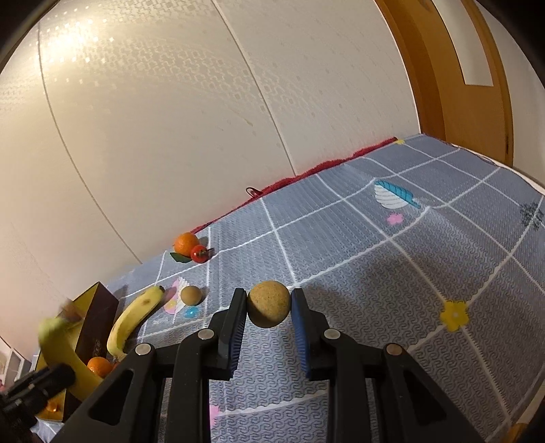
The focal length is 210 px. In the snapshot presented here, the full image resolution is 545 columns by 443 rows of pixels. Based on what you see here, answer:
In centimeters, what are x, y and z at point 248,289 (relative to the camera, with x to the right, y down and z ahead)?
(-2.1, 5.5, 21.9)

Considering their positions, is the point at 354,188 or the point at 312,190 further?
the point at 312,190

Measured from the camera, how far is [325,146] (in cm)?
37.5

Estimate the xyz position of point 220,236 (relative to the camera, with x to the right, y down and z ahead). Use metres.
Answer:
(-0.075, -0.002, 0.329)

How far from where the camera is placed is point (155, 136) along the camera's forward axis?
30.5 cm

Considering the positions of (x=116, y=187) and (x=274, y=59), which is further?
(x=116, y=187)

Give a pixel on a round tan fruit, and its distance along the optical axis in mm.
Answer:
(269,308), 112 mm

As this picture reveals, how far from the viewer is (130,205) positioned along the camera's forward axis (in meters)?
0.359

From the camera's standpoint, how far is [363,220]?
23.0 cm

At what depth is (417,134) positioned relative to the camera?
0.352 metres

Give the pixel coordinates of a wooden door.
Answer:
(460, 85)

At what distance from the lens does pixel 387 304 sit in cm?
14.2

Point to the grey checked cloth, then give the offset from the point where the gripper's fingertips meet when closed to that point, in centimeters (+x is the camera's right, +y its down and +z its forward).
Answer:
[375,273], offset (9.6, -0.5, 4.0)

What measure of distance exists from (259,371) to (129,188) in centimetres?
39.1

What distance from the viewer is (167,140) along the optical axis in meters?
0.316

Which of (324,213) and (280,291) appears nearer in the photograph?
(280,291)

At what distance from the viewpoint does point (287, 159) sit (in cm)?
37.8

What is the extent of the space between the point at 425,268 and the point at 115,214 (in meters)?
0.518

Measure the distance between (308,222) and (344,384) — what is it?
231mm

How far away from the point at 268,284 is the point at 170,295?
8.19 inches

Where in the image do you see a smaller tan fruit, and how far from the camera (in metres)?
[191,295], 0.225 metres
